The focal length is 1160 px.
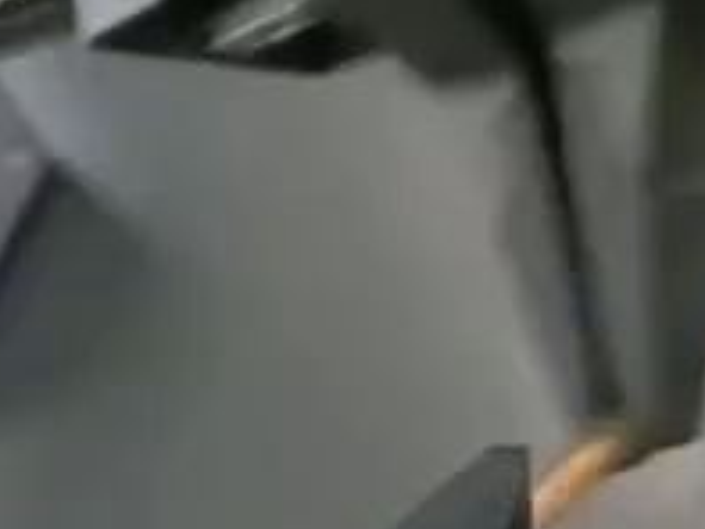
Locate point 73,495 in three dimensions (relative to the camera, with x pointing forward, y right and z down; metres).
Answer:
(0.353, -0.078, 0.067)

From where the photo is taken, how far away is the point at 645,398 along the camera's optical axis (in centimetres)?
15.0

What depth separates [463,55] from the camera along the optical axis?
0.165 meters

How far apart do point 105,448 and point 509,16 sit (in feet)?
0.781

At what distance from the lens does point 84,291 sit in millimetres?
424

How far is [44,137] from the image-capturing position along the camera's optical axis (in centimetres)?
52.0

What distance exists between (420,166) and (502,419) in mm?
117

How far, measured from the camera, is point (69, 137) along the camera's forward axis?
510 millimetres

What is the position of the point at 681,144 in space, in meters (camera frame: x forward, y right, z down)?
(0.144, 0.042, -0.015)

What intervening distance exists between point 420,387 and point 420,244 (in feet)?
0.186

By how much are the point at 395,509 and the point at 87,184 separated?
234mm

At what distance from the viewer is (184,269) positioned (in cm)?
40.5

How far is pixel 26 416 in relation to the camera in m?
0.390

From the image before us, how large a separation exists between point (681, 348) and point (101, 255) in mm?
315

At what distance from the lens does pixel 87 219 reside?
45.6 centimetres

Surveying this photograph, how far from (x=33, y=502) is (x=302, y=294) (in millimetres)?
98

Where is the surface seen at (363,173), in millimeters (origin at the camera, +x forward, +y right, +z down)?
(396, 5, -30)

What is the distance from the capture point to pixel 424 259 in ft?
1.154
